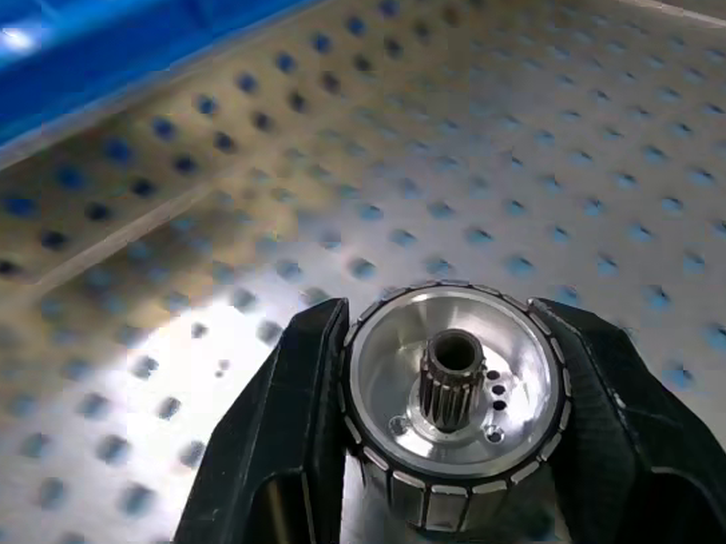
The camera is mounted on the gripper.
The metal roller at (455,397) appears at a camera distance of 75 mm.
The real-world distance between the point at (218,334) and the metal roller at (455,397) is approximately 83 mm.
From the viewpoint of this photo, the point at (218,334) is 140 mm away.
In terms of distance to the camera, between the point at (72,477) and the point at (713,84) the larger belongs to the point at (713,84).
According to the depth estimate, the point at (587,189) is 153 mm from the camera.
